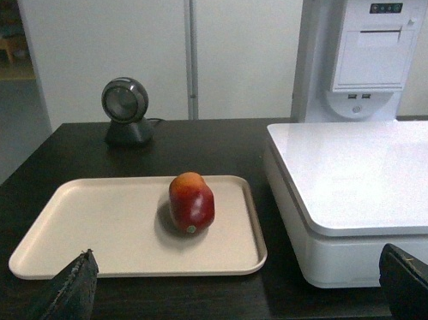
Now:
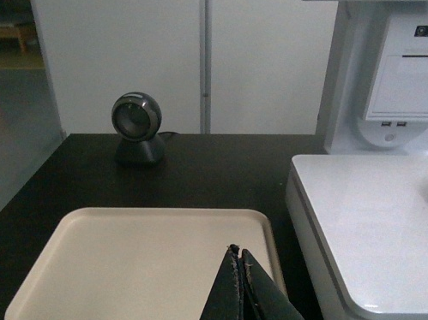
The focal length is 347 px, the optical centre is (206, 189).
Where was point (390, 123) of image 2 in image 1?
[356, 96]
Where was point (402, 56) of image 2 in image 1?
[360, 31]
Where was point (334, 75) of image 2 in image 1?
[303, 54]
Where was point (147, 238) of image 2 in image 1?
[137, 202]
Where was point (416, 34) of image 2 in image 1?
[371, 11]
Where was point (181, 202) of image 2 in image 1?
[168, 173]
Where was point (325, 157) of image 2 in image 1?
[297, 124]
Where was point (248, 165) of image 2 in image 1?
[230, 143]
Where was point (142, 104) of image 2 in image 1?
[130, 88]
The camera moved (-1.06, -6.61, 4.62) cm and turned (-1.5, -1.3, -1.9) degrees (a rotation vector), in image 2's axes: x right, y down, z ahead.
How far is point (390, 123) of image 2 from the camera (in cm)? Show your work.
In image 1: (356, 96)
Lens distortion: small
Corrected for the turn = (356, 96) rotated by (1.5, 1.3, 1.9) degrees = (370, 90)
Disparity in y = 90 - 123 = -33 px
Pixels from centre = 90 - 189 = -99 px
Depth = (focal length × move down - pixels from centre × move ahead) / disparity = (347 × (-6.61) - (-99) × 4.62) / (-33) = (-2293.67 - (-457.38)) / (-33) = -1836.29 / (-33) = 55.6 cm
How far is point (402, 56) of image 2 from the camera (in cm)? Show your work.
In image 1: (360, 31)
Lens distortion: small
Corrected for the turn = (360, 31) rotated by (1.5, 1.3, 1.9) degrees = (377, 24)
Disparity in y = 24 - 56 = -32 px
Pixels from centre = 24 - 189 = -165 px
Depth = (focal length × move down - pixels from centre × move ahead) / disparity = (347 × (-6.61) - (-165) × 4.62) / (-32) = (-2293.67 - (-762.3)) / (-32) = -1531.37 / (-32) = 47.9 cm
